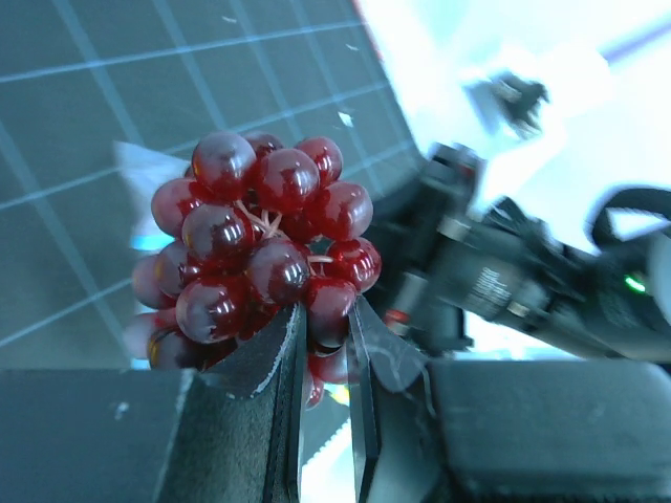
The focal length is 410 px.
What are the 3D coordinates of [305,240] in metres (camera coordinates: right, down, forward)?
(-0.011, -0.005, 0.145)

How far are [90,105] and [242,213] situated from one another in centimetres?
39.0

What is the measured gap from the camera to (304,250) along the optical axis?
136mm

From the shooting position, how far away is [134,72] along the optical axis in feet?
1.483

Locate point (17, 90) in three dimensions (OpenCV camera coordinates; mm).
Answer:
(-301, -154, 383)

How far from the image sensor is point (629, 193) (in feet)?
0.589

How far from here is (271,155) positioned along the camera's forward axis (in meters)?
0.132

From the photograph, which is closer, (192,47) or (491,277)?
(491,277)

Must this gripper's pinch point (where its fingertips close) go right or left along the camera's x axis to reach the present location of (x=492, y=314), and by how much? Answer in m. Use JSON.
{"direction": "right", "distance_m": 0.087}

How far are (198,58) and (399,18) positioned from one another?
0.382 meters

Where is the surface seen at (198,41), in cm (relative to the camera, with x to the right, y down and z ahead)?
(-17.0, -26.3, 50.4)

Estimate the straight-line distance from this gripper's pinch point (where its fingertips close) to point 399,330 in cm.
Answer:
9.7

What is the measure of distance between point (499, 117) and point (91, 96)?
418mm

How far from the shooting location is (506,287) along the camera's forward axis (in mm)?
211

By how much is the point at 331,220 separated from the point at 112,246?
0.358 metres

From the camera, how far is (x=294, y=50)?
0.595 m

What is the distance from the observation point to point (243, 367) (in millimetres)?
81

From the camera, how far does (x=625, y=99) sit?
550mm

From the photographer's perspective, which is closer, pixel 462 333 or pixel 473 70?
pixel 473 70

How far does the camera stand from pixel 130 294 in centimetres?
41.8

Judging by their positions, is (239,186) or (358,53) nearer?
(239,186)

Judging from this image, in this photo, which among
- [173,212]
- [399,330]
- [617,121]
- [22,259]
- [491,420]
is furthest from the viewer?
[617,121]

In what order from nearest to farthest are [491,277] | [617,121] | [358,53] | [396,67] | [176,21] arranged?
[491,277] < [176,21] < [617,121] < [358,53] < [396,67]

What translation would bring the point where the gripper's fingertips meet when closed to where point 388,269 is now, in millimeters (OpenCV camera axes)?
(32, -9, 80)

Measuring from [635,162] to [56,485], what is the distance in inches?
28.24

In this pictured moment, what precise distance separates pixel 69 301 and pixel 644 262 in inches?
17.22

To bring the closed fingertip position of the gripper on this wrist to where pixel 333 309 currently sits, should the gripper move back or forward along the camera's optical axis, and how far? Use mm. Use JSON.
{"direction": "back", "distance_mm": 25}
